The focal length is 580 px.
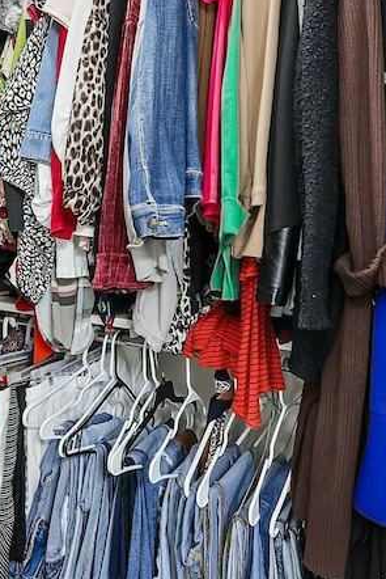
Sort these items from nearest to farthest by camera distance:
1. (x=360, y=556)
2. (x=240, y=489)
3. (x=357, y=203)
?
1. (x=357, y=203)
2. (x=360, y=556)
3. (x=240, y=489)

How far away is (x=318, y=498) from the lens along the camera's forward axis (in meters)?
0.98

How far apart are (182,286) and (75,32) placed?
555mm

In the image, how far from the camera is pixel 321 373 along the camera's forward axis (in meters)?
1.00

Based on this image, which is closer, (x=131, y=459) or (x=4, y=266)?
(x=131, y=459)

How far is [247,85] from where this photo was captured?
993 mm

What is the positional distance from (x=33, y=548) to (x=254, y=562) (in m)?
0.50

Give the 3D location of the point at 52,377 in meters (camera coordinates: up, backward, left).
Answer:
(-0.22, -1.45, 0.36)

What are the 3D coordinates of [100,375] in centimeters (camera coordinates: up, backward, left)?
(-21, -147, 24)

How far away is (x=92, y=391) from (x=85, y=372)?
6cm

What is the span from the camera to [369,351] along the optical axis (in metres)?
0.94

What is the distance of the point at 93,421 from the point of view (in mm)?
1362

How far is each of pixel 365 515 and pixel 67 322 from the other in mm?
708

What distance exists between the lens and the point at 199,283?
116 cm

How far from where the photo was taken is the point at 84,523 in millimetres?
1301

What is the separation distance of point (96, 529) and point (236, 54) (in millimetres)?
1013

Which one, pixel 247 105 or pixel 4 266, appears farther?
pixel 4 266

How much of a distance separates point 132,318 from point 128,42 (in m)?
0.55

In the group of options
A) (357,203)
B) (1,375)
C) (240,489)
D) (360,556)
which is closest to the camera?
(357,203)

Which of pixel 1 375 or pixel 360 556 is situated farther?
pixel 1 375

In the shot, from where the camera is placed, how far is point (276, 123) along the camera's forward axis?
3.11ft

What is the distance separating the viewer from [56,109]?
1.09 metres

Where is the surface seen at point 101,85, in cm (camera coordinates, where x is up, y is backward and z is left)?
(41, -112, 19)
